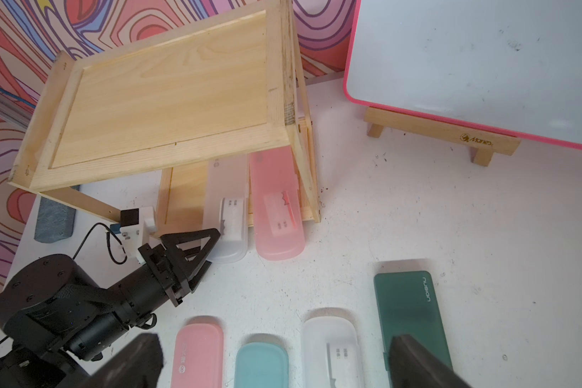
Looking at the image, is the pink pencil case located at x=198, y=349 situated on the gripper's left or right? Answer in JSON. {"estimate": "left"}
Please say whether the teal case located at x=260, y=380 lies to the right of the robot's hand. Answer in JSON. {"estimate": false}
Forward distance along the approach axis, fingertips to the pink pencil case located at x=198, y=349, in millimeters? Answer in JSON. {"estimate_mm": 171}
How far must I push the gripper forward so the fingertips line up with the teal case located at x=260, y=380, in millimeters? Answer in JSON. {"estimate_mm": 135}
